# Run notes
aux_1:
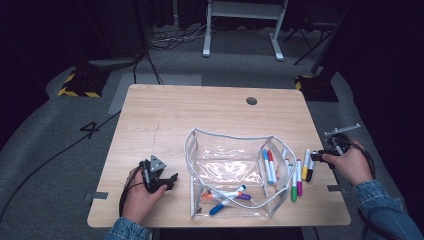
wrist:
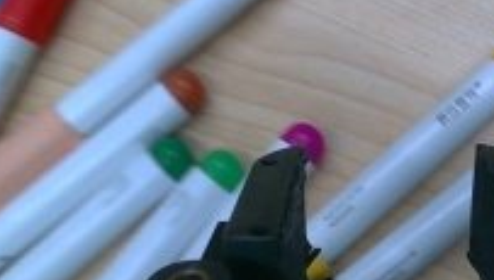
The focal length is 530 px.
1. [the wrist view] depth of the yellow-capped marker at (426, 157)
159 millimetres
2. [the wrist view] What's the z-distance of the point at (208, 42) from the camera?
190 millimetres
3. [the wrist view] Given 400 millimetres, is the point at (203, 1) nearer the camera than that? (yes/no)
Yes
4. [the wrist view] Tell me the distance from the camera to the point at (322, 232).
161 millimetres
